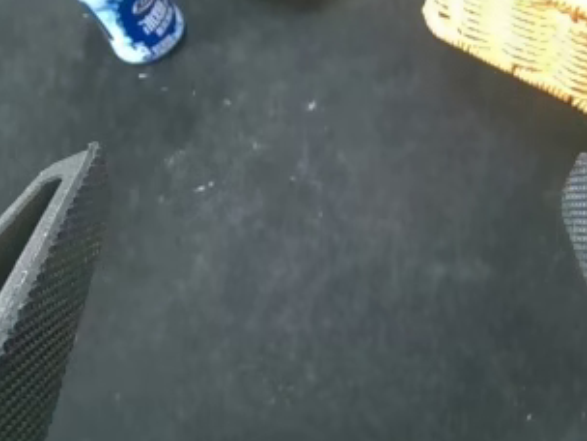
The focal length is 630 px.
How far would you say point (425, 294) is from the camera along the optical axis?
281 mm

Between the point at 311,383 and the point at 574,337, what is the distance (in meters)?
0.111

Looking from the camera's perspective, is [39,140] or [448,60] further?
[39,140]

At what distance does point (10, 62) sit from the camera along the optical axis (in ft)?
1.409

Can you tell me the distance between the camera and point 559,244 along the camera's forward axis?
0.902 ft

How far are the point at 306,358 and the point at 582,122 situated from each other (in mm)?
171

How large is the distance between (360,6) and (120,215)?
0.602 ft

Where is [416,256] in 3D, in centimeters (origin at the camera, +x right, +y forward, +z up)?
(5.6, 29.0, -1.6)

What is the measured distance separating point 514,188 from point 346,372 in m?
0.115

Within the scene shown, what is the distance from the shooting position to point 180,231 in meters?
0.332

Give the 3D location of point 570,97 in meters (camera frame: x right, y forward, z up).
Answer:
(0.133, 0.299, 0.059)

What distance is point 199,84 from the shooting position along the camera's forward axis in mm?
374

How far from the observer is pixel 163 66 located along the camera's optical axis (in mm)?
388

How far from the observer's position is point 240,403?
283 millimetres

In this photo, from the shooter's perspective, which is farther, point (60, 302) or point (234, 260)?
point (234, 260)

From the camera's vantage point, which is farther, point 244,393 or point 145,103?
point 145,103

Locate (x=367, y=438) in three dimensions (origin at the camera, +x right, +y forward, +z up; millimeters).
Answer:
(31, 262, -90)

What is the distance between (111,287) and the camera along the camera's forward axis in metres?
0.328

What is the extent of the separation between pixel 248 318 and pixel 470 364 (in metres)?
0.103

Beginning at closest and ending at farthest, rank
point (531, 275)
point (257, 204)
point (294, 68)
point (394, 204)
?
point (531, 275)
point (394, 204)
point (257, 204)
point (294, 68)

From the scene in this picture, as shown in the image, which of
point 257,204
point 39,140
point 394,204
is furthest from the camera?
point 39,140

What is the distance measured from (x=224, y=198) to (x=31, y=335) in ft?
0.808

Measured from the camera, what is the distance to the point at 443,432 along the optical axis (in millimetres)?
255
